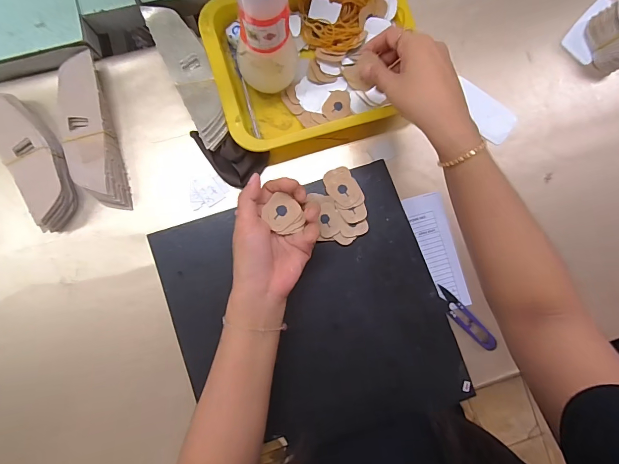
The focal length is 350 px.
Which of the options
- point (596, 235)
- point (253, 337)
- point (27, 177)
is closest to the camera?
point (253, 337)

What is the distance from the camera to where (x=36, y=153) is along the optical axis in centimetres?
39.1

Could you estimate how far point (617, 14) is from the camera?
1.412 feet

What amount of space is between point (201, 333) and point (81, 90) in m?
0.32

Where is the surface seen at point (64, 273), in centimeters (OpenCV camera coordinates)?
(-29.4, 4.9, 41.7)

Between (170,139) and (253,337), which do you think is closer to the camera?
(253,337)

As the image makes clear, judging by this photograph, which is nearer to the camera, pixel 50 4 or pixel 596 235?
pixel 50 4

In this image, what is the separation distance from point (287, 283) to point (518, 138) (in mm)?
369

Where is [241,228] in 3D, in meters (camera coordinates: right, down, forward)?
(-0.064, -0.004, 0.328)

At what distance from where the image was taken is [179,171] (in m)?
0.43

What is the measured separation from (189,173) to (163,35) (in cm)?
16.8

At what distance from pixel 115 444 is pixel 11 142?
36.9 centimetres

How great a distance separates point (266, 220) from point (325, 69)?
22.8cm

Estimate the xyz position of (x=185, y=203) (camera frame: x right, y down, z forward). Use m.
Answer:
(-0.155, -0.037, 0.430)

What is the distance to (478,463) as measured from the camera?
0.22 m

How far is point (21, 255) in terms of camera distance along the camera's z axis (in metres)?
0.41

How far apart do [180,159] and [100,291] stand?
18.4 centimetres

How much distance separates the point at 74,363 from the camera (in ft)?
1.39

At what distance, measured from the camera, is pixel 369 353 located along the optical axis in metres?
0.41

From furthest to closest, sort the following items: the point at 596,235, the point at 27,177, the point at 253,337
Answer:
the point at 596,235 → the point at 27,177 → the point at 253,337

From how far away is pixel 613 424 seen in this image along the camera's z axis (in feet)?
0.75

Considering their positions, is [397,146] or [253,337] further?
[397,146]

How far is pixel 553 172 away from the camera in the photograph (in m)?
0.46
